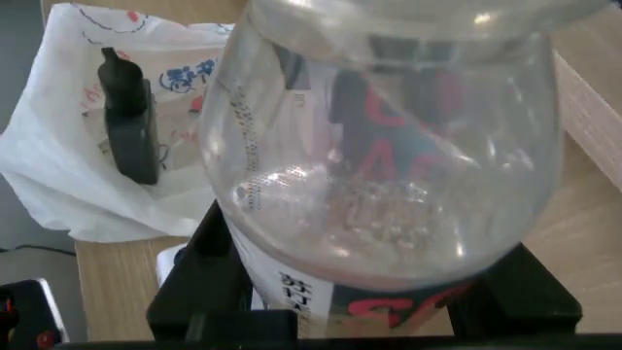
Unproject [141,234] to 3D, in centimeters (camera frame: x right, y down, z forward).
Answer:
(-16.3, 6.0, 30.7)

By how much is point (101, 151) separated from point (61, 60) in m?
0.09

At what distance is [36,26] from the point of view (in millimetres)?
1298

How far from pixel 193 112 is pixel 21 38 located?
136.3 centimetres

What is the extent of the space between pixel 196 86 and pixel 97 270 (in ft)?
0.77

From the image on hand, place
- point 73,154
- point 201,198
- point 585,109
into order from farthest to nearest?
point 201,198, point 73,154, point 585,109

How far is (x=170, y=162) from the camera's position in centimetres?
37.0

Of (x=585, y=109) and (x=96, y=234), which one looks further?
(x=96, y=234)

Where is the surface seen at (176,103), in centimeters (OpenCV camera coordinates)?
(-16.9, -8.8, 40.1)

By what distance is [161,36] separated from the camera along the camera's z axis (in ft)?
1.16

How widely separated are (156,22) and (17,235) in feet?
3.08

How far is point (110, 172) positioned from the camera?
292 millimetres

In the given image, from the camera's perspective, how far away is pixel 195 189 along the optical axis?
35.7 cm

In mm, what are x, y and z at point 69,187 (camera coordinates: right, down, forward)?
(-216, 13, 282)

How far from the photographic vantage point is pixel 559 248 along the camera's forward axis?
39.0 cm

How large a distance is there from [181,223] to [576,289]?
465 millimetres

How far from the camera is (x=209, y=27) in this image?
0.38 m

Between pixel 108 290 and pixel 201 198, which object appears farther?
pixel 201 198

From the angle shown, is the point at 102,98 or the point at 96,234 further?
the point at 102,98

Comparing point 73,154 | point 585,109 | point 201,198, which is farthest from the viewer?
point 201,198

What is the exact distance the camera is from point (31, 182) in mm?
283

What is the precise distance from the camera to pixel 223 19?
21.33 inches

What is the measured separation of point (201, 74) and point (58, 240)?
2.834 ft
